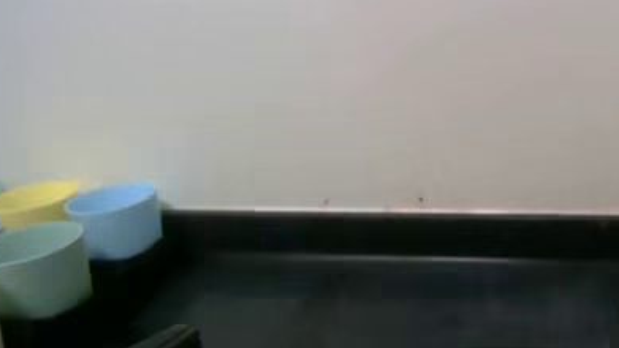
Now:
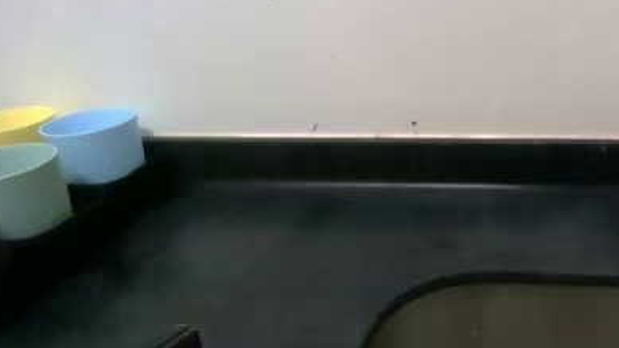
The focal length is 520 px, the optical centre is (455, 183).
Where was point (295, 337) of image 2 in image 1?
out of view
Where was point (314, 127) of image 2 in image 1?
[325, 202]
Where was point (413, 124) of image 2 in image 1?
[420, 199]
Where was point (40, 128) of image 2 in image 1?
[65, 205]
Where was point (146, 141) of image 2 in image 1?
[165, 215]
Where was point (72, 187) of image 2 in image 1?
[93, 263]
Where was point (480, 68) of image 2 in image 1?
[484, 149]
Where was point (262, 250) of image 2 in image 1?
[273, 326]
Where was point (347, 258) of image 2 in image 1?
[356, 335]
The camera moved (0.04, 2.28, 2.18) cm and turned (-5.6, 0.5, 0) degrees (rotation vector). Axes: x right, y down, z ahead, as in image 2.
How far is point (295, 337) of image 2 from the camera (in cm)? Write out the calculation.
In image 1: out of view, so can't triangulate
Estimated depth ≈ 33.3 cm
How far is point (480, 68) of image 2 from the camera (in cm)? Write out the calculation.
In image 1: (484, 149)
Lens distortion: small
Without the rotation = (484, 149) rotated by (5.6, -0.5, 0) degrees = (480, 97)
Shift in y = 97 - 68 = 29 px
Pixels from centre = 97 - 183 = -86 px
Depth = (focal length × move down - pixels from centre × move ahead) / shift = (520 × 2.28 - (-86) × 2.18) / 29 = (1185.6 - (-187.48)) / 29 = 1373.08 / 29 = 47.3 cm
